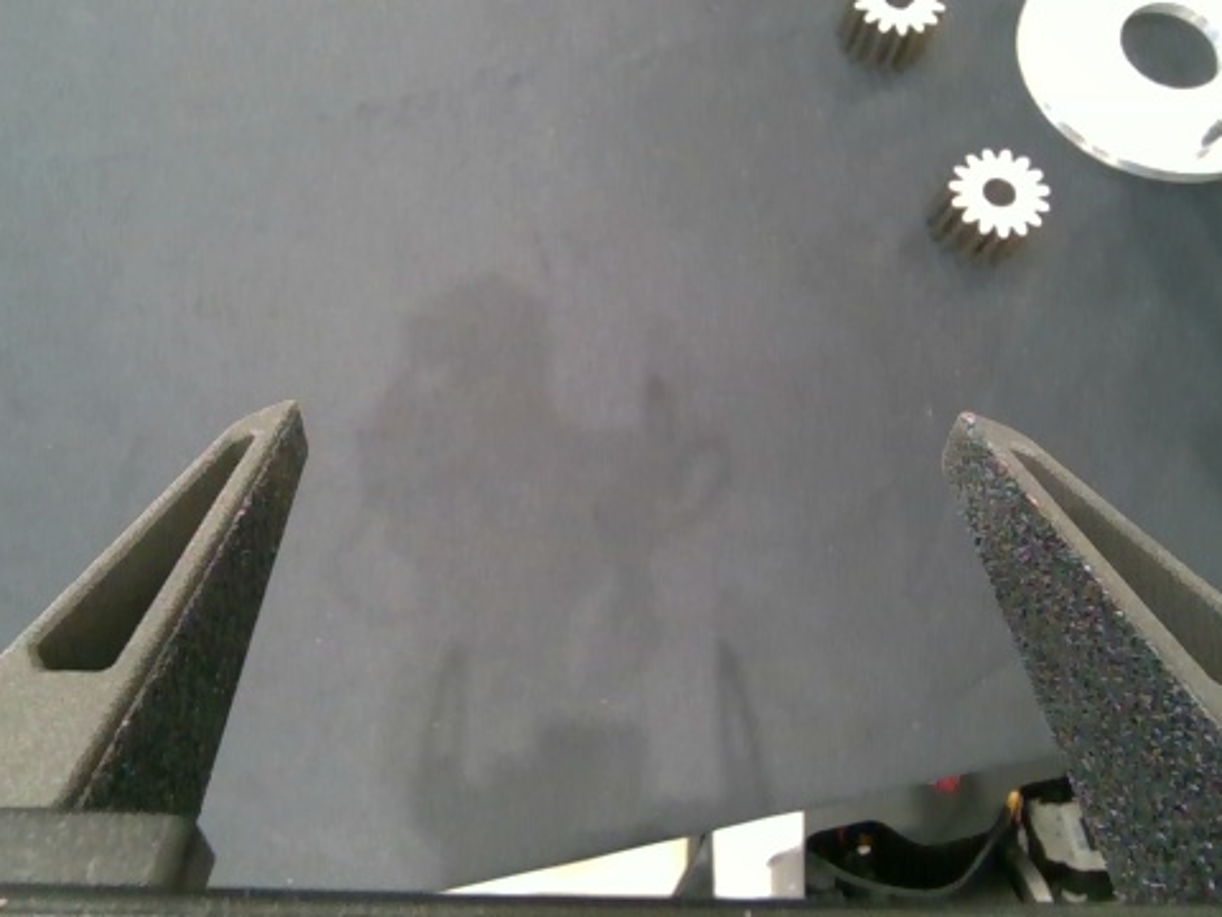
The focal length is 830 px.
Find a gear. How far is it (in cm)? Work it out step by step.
Position in the image: (996, 199)
Endpoints: (967, 251), (1021, 155)
Apparent span = √((1021 - 967)² + (251 - 155)²) = 110 px
Actual span ≈ 4.6 cm
Distance from the camera = focal length · actual span / apparent span = 830 · 4.6 / 110 = 34.7 cm
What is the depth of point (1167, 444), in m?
0.349
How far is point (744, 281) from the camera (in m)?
0.370
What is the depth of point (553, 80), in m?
0.397
